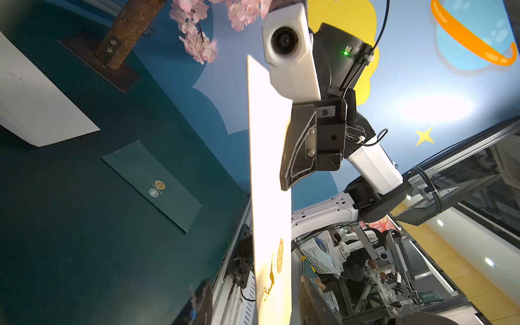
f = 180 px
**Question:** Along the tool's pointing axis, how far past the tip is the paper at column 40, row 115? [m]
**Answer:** 0.244 m from the fingertips.

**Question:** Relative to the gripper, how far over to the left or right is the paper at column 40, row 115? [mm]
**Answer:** From here, 350 mm to the left.

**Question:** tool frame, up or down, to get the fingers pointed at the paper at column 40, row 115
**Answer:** You'd move up.

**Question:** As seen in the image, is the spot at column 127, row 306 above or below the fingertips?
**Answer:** The spot at column 127, row 306 appears below the fingertips in the image.

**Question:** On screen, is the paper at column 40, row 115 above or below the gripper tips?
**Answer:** In the photo, the paper at column 40, row 115 is above the gripper tips.

